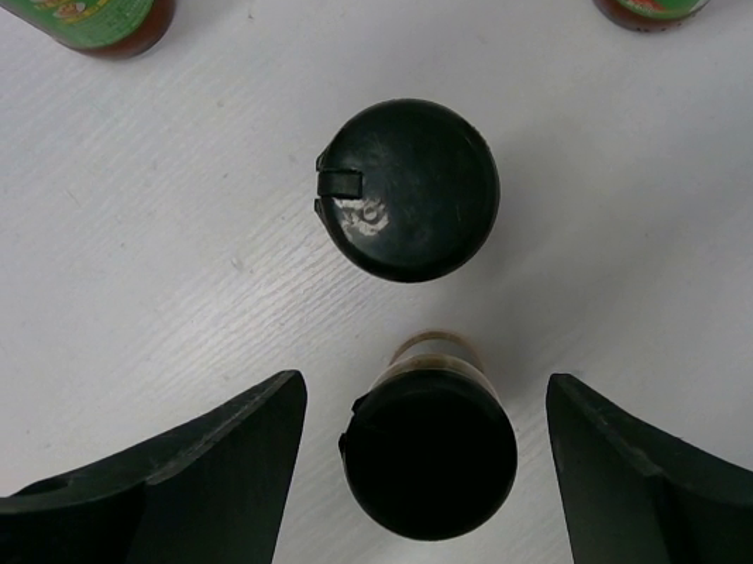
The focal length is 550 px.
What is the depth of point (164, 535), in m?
0.08
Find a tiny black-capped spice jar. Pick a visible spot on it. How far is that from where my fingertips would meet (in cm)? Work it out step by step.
Where the fingertips would meet: at (425, 383), depth ≈ 14.9 cm
Tiny black-capped spice jar: at (427, 446), depth ≈ 12.5 cm
Ahead = object depth - fingertip depth = 12.5 - 14.9 = -2.4 cm
Right of the fingertips ≈ 0.1 cm
Down from the fingertips ≈ 1.1 cm
Straight-line distance = sqrt(ahead^2 + right^2 + down^2) = sqrt((-2.4)^2 + 0.1^2 + 1.1^2) = 2.6 cm
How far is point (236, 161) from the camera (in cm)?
21.9
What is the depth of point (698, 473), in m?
0.08
